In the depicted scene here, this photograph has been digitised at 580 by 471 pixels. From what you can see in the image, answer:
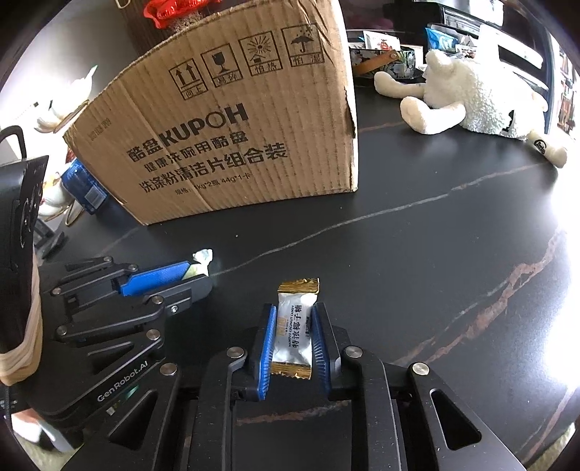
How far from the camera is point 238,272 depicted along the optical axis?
16.1 cm

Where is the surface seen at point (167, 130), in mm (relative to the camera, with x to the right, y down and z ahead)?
(-85, -80, 117)

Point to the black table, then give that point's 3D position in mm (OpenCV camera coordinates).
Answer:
(435, 254), at (99, 3, 134)

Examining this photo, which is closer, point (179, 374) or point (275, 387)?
point (179, 374)

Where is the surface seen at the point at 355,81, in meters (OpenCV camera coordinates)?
(0.111, -0.301, 0.306)

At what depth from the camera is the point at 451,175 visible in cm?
16.5

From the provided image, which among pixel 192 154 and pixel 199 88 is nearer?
pixel 199 88

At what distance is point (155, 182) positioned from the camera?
0.160m

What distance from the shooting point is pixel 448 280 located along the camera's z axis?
4.80 inches

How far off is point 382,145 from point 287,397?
23.9cm

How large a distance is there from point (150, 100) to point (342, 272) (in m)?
0.169

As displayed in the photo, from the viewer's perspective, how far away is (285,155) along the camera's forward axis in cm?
14.3

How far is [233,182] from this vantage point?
166 mm

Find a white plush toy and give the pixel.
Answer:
(475,98)

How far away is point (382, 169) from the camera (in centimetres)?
18.5

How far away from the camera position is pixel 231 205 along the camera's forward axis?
0.633ft

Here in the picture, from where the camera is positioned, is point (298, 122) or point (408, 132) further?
point (408, 132)

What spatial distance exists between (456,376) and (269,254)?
6.06 inches

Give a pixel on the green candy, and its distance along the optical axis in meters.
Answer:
(199, 265), 0.161 meters

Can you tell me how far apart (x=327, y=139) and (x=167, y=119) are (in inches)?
4.19
